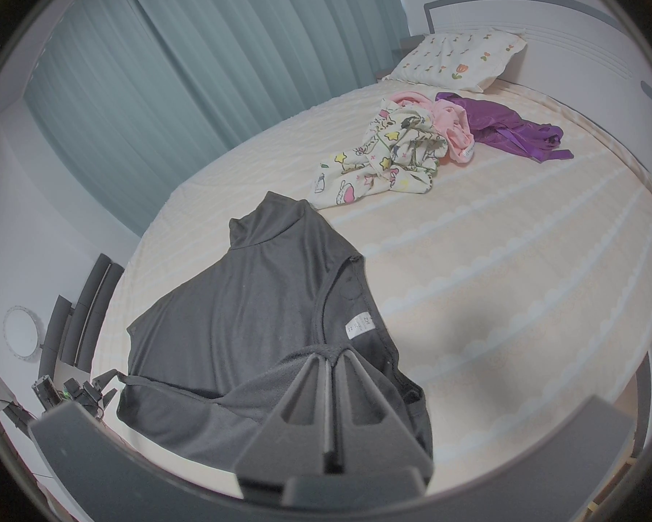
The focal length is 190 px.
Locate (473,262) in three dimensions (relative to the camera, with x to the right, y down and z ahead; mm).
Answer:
(170, 3, 182)

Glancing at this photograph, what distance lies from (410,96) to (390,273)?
385 mm

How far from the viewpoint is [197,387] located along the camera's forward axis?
214 millimetres

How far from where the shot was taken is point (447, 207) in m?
0.233

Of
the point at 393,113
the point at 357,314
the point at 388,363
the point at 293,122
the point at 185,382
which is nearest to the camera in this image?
the point at 388,363

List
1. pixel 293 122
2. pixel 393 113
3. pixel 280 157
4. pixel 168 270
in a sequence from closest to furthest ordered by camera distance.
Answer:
1. pixel 393 113
2. pixel 168 270
3. pixel 280 157
4. pixel 293 122

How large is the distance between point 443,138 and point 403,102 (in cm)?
15.5

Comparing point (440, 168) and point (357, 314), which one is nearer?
point (357, 314)

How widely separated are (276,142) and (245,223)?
20.13 inches

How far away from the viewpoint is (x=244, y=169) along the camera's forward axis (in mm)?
631

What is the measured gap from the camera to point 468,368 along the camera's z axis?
0.135m

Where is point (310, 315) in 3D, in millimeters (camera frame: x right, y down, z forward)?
(-18, 65, 218)

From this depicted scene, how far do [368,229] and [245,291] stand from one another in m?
0.209

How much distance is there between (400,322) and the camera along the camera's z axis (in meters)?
0.184

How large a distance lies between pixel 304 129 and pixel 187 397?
855mm

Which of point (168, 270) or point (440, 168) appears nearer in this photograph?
point (440, 168)

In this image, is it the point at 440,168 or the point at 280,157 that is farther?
the point at 280,157

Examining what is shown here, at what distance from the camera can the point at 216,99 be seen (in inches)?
37.63

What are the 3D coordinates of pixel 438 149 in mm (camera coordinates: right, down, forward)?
(190, -186, 257)

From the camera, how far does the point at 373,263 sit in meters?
0.232

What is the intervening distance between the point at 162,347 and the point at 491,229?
586 millimetres

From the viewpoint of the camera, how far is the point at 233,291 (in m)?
0.290

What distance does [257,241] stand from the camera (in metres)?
0.328
